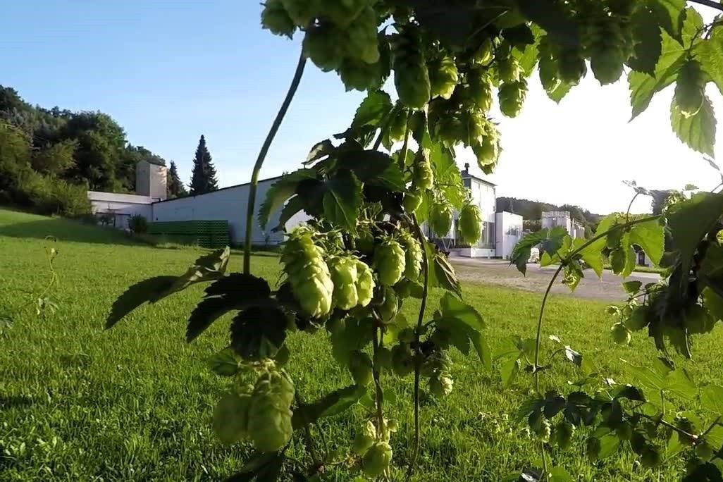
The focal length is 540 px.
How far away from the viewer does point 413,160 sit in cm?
116

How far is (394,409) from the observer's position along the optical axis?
351 centimetres

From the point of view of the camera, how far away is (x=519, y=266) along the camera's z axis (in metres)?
1.66

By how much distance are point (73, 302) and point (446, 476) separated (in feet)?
20.0

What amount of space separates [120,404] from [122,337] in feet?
6.36

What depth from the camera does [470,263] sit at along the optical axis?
25.1m

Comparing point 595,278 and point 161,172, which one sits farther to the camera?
point 161,172

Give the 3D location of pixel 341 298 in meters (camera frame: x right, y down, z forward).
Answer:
(-0.03, 0.08, 0.76)

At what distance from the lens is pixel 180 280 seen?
0.75 m

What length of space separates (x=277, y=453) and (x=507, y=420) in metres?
2.81

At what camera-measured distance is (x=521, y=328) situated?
646 cm

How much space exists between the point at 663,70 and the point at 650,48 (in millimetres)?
309

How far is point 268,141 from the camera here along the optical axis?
619 millimetres

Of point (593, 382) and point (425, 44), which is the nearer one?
point (425, 44)

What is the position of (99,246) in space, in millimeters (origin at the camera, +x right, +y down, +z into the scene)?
(-10083, 231, 20656)

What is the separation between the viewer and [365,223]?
3.34 ft

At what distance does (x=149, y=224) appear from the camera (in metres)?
33.4

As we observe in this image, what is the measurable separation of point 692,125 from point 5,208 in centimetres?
4472

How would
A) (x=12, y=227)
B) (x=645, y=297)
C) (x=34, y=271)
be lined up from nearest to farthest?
(x=645, y=297), (x=34, y=271), (x=12, y=227)

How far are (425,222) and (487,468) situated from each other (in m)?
1.99

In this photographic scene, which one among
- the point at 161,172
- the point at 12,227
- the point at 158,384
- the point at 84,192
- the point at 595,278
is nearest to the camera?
the point at 158,384

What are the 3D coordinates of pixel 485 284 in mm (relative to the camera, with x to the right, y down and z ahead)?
(3191, 1112, 13758)

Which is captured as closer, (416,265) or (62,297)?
(416,265)
